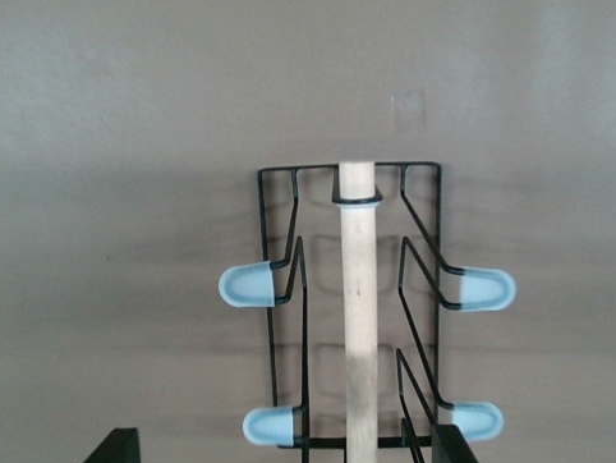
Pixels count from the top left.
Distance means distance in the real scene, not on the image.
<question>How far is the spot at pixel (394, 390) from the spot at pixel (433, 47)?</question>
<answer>261mm.</answer>
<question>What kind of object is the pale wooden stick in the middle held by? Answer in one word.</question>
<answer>Rack</answer>
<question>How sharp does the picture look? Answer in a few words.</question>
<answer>Slightly soft and grainy</answer>
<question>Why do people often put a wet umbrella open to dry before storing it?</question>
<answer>Letting it dry open helps stop mould and musty smells.</answer>
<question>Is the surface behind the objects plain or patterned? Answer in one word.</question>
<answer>Plain</answer>
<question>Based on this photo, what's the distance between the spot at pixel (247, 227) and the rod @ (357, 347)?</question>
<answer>194mm.</answer>
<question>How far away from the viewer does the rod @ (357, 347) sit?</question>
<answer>202mm.</answer>
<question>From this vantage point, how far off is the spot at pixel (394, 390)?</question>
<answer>395mm.</answer>
